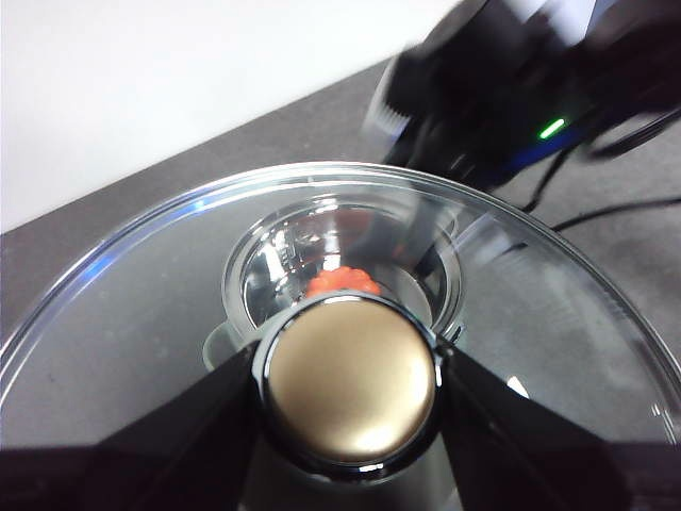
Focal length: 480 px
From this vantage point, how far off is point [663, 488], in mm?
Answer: I'd estimate 52 mm.
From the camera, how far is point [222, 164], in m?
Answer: It's about 0.840 m away.
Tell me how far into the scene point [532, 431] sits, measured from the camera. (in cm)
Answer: 8.3 cm from the camera.
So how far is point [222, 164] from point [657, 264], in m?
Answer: My estimate is 0.677 m.
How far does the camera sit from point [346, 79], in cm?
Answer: Approximately 100.9 cm.
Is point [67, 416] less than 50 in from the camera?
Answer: yes
